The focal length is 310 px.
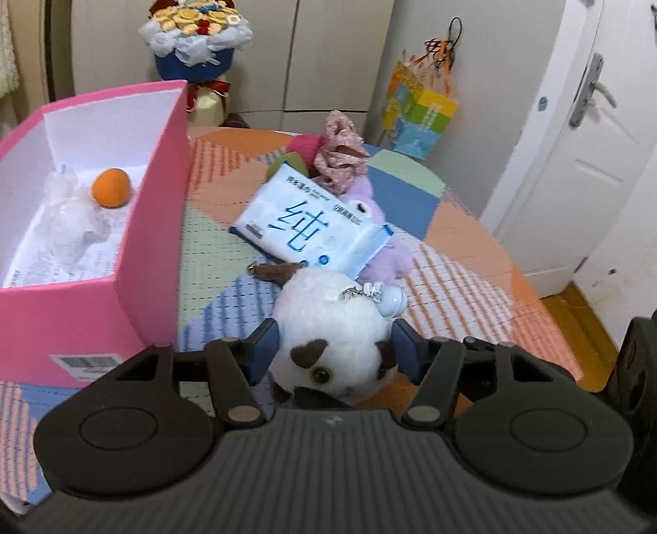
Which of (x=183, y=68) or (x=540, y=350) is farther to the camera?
(x=183, y=68)

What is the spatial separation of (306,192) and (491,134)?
1.914 ft

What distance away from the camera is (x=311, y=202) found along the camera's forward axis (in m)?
0.25

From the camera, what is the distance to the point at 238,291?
0.23 meters

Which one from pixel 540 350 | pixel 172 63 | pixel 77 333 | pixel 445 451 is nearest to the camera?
pixel 445 451

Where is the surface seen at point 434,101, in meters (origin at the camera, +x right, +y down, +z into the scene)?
(0.250, -0.370, 0.651)

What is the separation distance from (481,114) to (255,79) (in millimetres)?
678

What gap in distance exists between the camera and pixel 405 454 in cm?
4.7

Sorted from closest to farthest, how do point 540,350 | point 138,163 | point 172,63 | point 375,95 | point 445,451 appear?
point 445,451, point 540,350, point 138,163, point 172,63, point 375,95

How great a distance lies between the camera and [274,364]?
0.482 feet

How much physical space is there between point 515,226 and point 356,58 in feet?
2.50

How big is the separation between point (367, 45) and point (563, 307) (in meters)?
1.51

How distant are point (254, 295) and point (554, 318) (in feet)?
4.89

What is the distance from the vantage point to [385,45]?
3.095ft

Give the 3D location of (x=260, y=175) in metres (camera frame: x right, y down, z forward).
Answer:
(-0.086, -0.095, 0.359)

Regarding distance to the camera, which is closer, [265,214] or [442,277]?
[265,214]

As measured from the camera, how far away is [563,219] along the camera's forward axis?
0.81 m

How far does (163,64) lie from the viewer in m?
0.51

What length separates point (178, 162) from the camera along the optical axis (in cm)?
24.8

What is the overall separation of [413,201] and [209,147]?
11.44 inches

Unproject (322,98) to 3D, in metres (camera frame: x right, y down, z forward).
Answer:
(-0.030, -0.546, 0.988)

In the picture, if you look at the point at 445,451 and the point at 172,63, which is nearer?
the point at 445,451

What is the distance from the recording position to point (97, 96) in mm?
235
